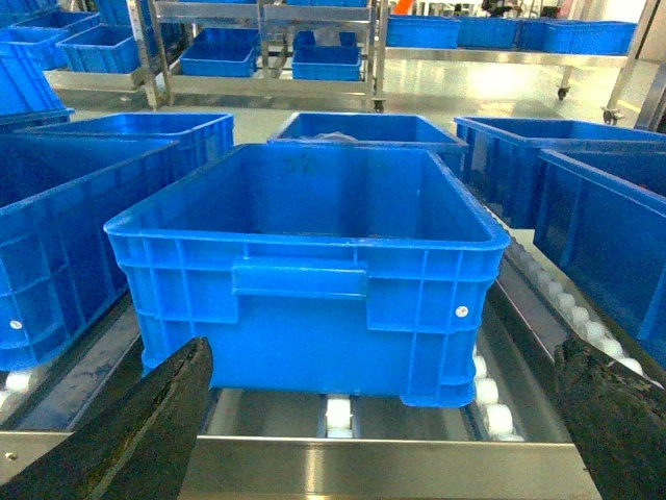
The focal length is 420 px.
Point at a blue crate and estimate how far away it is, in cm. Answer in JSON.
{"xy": [325, 263], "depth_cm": 31.3}
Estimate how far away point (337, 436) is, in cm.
35.6
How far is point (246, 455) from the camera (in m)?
0.325
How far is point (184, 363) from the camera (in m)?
0.086
